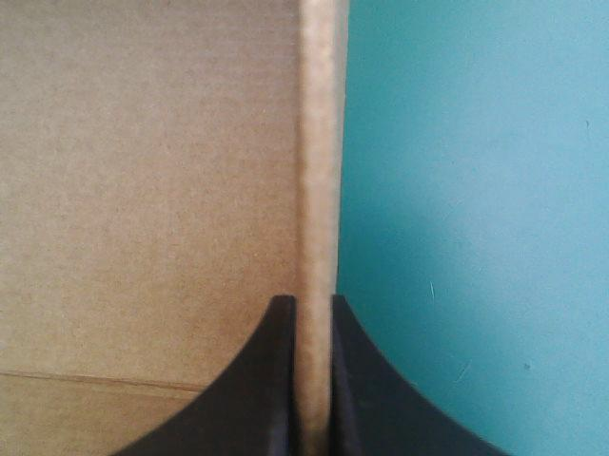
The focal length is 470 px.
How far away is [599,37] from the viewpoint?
1.112 feet

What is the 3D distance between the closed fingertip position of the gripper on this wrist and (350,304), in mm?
237

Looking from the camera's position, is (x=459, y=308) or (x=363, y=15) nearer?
(x=459, y=308)

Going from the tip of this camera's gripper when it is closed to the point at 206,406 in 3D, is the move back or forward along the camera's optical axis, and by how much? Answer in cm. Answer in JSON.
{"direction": "back", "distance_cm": 5.1}

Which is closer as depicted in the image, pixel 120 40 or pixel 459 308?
pixel 120 40

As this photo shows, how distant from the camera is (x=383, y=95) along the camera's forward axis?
38.1 centimetres

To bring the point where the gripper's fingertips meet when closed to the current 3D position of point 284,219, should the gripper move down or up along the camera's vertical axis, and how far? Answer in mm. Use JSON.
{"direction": "up", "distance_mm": 27}

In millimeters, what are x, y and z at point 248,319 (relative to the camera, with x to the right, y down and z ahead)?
(-20, 41, 171)

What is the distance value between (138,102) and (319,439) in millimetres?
121

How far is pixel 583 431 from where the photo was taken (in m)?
0.292

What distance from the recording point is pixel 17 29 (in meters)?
0.162

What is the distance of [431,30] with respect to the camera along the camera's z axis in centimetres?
37.9

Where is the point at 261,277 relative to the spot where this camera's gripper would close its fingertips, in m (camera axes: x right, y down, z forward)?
(-0.016, -0.007, 0.044)

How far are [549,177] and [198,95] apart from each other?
0.881ft

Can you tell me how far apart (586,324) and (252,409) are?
0.997 ft

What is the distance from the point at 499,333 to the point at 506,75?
0.188m

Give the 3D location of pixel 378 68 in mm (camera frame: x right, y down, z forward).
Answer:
(61, -113, 386)

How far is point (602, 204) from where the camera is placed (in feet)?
1.037

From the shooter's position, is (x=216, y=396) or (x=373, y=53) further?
(x=373, y=53)

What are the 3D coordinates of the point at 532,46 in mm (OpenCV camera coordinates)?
(170, -119, 352)

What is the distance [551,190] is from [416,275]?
0.109m

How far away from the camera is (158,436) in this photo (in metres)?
0.063

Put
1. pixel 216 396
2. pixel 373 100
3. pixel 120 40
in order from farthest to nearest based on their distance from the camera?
1. pixel 373 100
2. pixel 120 40
3. pixel 216 396

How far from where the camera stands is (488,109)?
352 mm

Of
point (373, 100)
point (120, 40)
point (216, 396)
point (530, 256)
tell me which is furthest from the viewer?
point (373, 100)

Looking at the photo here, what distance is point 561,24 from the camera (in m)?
0.349

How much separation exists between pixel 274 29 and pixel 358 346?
0.105m
